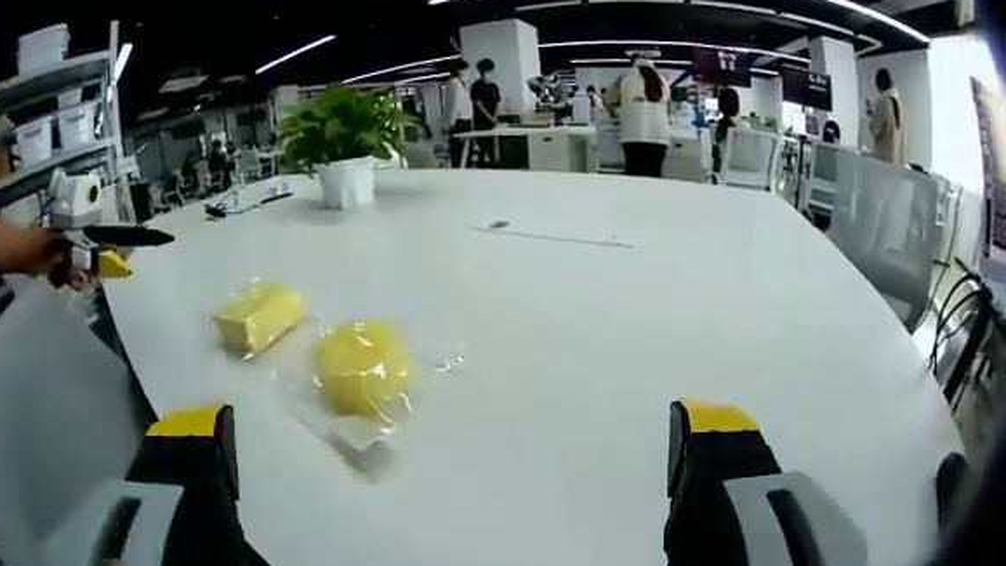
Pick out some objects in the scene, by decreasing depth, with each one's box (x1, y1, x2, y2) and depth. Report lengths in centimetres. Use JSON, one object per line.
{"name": "white mesh chair", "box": [235, 151, 264, 182], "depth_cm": 532.7}
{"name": "white desk", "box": [455, 125, 596, 168], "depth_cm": 299.3}
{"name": "white mesh chair", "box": [594, 120, 625, 172], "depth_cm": 285.3}
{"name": "white mesh chair", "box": [718, 128, 782, 191], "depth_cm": 173.6}
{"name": "green potted plant", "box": [278, 85, 414, 208], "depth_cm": 82.8}
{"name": "rectangular yellow wrapped item", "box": [214, 283, 304, 356], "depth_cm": 33.9}
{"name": "round yellow wrapped item", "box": [314, 321, 410, 417], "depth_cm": 25.4}

